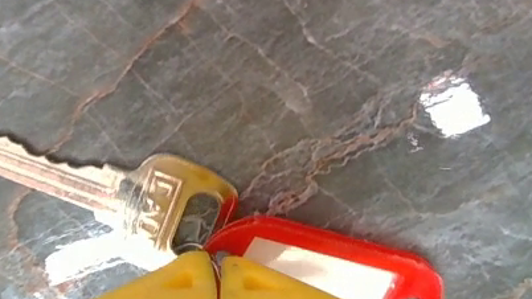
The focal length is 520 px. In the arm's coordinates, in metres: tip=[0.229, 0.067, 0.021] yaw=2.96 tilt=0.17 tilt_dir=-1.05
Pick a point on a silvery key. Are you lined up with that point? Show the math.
Silvery key: pixel (88, 180)
Going straight down, the gripper lands at: (228, 257)
Error right in the picture: about -0.027 m
Error up in the picture: about 0.014 m
Picture right, in the arm's axes = (cos(yaw), sin(yaw)) = (cos(2.96), sin(2.96)) = (-0.984, 0.181)
Picture up, in the arm's axes = (-sin(yaw), cos(yaw)) = (-0.181, -0.984)
Move = error right * picture right + error up * picture up = -0.027 * (-0.984, 0.181) + 0.014 * (-0.181, -0.984) = (0.024, -0.019) m
Goal = tip + move = (0.229, 0.067) + (0.024, -0.019) = (0.253, 0.048) m
Length of the move = sqrt(0.024^2 + (-0.019)^2) = 0.031 m
Lined up (within 0.02 m)? 0.031 >= 0.02, so no
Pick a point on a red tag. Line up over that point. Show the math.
Red tag: pixel (336, 270)
Going straight down, the gripper lands at: (228, 257)
Error right in the picture: about 0.021 m
Error up in the picture: about -0.001 m
Picture right, in the arm's axes = (cos(yaw), sin(yaw)) = (cos(2.96), sin(2.96)) = (-0.984, 0.181)
Picture up, in the arm's axes = (-sin(yaw), cos(yaw)) = (-0.181, -0.984)
Move = error right * picture right + error up * picture up = 0.021 * (-0.984, 0.181) + (-0.001) * (-0.181, -0.984) = (-0.020, 0.005) m
Goal = tip + move = (0.229, 0.067) + (-0.020, 0.005) = (0.209, 0.072) m
Length of the move = sqrt((-0.020)^2 + 0.005^2) = 0.021 m
Lined up already (within 0.02 m)? 0.021 >= 0.02, so no
